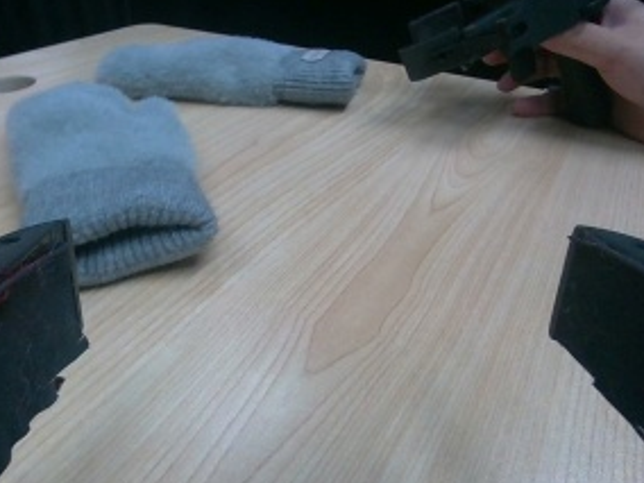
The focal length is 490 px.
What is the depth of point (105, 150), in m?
0.256
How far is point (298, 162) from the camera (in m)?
0.310
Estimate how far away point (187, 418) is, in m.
0.158
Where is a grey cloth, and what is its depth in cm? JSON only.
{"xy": [100, 150], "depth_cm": 25.6}
